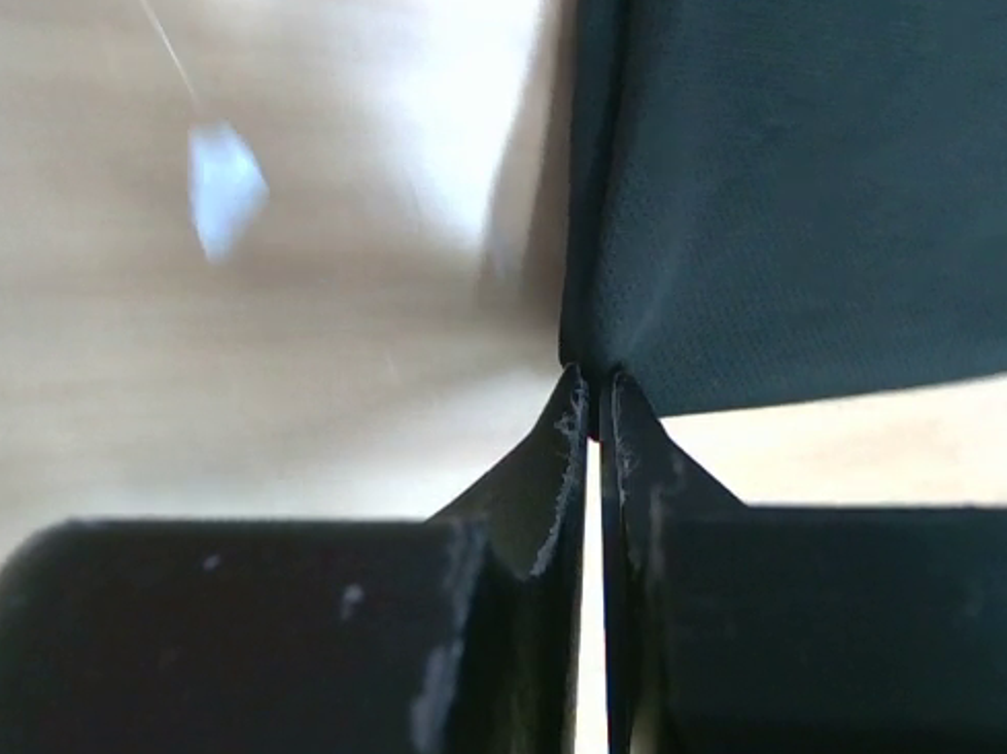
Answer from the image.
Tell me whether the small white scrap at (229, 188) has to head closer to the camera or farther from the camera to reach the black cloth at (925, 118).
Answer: farther
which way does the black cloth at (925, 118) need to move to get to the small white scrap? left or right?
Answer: left
